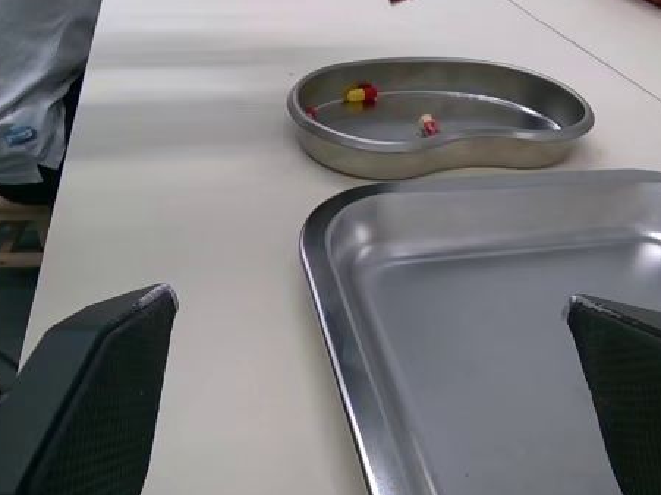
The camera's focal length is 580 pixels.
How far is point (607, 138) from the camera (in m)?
0.364
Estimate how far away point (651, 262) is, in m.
0.267
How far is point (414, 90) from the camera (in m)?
0.392
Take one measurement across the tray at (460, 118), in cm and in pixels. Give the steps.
True span: about 17.2 cm
Endpoints: (292, 118), (592, 118)
Apparent span = 592 - 292 = 300 px
